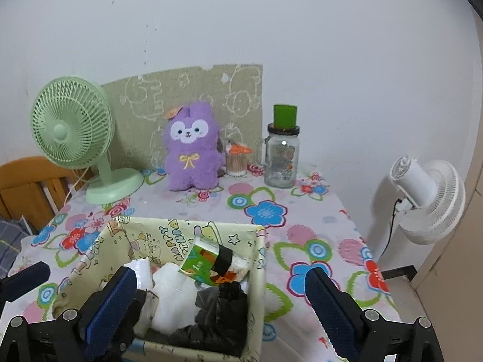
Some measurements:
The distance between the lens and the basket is 14.2 cm.
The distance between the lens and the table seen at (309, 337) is 20.4 cm.
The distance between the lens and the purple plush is 45.8 cm.
